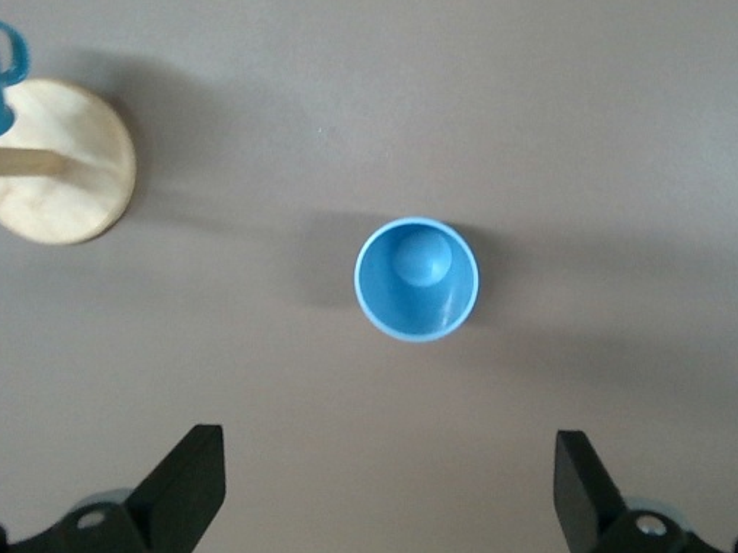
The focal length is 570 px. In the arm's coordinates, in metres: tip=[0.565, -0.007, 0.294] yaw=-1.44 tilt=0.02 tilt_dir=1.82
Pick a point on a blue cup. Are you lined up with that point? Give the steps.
Blue cup: at (416, 275)
Spot straight below the gripper: (421, 296)
Offset right in the image: about -0.004 m
Offset up in the image: about 0.014 m
Image right, in the arm's axes = (cos(yaw), sin(yaw)) = (cos(-1.44), sin(-1.44)) = (0.130, -0.991)
Image up, in the arm's axes = (-sin(yaw), cos(yaw)) = (0.991, 0.130)
Move = offset right * image right + offset up * image up = -0.004 * (0.130, -0.991) + 0.014 * (0.991, 0.130) = (0.013, 0.006) m
Target = tip + move = (0.565, -0.007) + (0.013, 0.006) = (0.578, -0.001) m
Distance to move = sqrt(0.013^2 + 0.006^2) = 0.014 m
Lined up (within 0.02 m)? 0.014 < 0.02, so yes
